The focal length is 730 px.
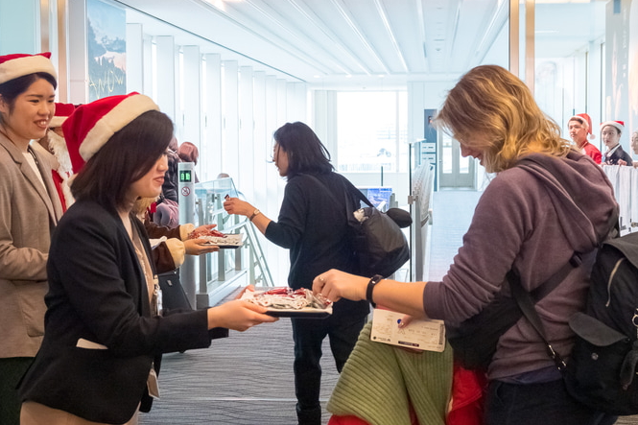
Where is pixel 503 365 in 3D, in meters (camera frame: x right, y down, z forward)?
(0.40, 0.33, 1.58)

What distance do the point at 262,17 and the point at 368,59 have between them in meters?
5.98

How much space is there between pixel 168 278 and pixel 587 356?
12.5 ft

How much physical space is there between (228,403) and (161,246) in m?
2.29

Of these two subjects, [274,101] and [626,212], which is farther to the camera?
[274,101]

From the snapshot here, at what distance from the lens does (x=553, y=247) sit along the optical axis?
5.09 ft

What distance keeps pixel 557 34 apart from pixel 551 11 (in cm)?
15

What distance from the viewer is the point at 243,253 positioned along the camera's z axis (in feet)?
31.9

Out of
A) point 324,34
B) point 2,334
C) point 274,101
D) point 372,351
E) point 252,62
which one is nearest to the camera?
point 372,351

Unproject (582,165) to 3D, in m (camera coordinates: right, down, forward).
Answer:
(0.59, -0.10, 1.61)

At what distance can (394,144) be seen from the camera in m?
21.0

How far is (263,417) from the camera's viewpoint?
4.32 metres

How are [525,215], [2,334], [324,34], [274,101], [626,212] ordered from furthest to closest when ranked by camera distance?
[274,101] → [324,34] → [626,212] → [2,334] → [525,215]

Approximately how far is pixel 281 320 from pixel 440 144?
49.9 feet

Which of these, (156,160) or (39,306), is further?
(39,306)

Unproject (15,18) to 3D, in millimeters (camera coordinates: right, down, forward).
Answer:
(-1983, -1268, 4906)

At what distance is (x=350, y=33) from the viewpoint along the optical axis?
37.6ft

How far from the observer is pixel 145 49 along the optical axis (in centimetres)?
1041

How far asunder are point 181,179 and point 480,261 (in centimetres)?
527

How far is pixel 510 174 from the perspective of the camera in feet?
5.06

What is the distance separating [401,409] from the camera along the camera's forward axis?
180 cm

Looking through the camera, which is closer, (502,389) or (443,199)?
(502,389)

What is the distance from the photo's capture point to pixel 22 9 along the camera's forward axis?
4910 millimetres
